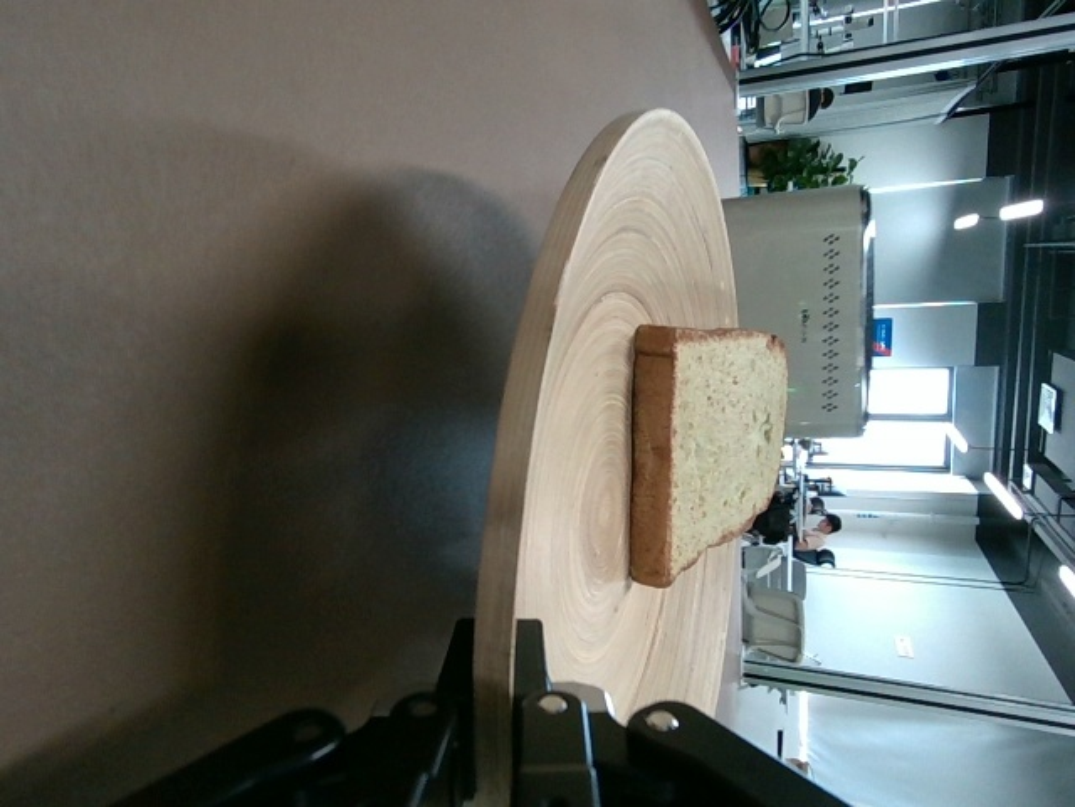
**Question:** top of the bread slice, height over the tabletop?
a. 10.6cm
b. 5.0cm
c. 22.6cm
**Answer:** a

